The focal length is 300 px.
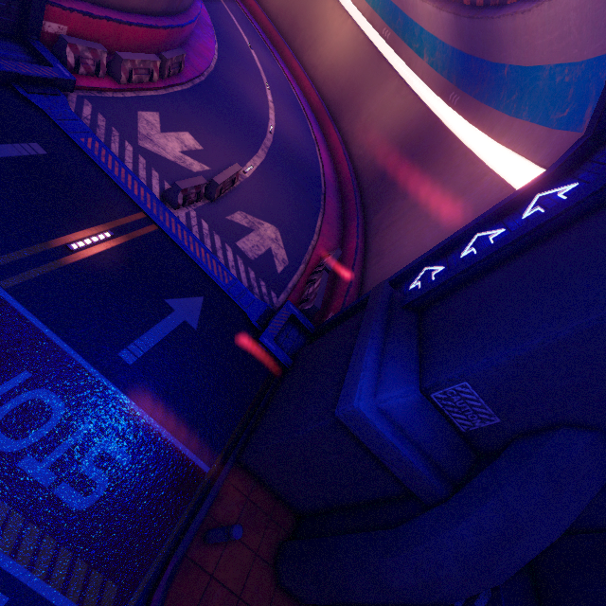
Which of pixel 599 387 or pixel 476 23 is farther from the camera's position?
pixel 476 23

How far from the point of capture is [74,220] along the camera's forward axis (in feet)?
24.7

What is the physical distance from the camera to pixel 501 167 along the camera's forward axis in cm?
1176

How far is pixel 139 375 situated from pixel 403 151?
2036 cm

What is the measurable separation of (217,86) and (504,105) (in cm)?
1535

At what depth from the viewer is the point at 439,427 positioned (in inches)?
193

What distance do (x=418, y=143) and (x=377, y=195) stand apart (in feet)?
12.9

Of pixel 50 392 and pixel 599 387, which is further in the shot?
pixel 50 392

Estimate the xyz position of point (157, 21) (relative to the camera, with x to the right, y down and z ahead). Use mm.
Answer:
(-6577, -12747, 13711)

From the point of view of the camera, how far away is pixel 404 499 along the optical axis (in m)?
5.52

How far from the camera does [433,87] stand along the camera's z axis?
2002 centimetres

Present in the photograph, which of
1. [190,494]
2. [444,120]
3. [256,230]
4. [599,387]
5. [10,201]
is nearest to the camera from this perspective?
[599,387]

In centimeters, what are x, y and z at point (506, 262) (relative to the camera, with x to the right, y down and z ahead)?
(389, -77, 580)

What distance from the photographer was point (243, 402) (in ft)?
26.4

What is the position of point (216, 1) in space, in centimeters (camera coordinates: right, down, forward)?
(-829, -2885, 2898)

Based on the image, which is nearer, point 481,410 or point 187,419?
point 481,410

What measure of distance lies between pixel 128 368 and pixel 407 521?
6184 millimetres

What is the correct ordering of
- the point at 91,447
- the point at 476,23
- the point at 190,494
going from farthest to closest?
the point at 476,23 → the point at 190,494 → the point at 91,447

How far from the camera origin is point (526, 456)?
4.34 meters

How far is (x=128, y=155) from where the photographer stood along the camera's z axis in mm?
9992

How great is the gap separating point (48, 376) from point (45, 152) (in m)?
6.17

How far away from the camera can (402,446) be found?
15.3 ft

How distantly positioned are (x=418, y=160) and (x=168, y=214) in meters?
14.8
